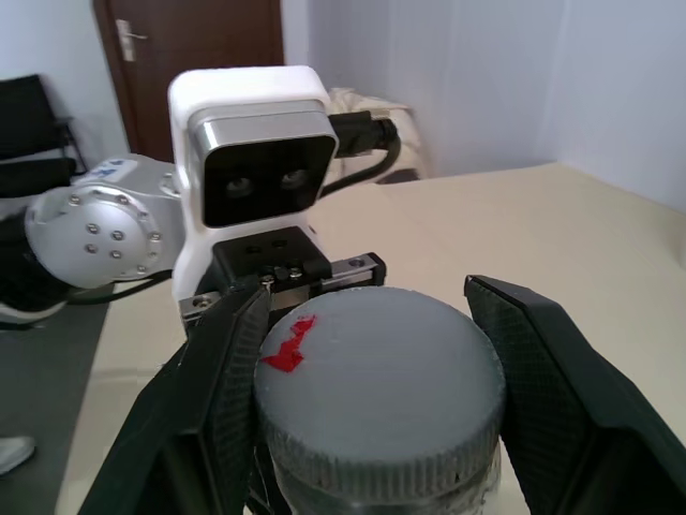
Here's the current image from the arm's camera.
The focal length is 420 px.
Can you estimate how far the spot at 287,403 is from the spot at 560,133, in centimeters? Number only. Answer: 88.1
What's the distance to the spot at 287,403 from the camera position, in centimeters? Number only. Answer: 7.3
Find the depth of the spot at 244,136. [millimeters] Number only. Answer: 115
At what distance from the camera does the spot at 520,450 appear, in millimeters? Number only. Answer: 75
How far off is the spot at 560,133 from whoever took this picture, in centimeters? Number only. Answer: 79.3
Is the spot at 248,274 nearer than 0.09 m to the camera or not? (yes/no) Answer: No
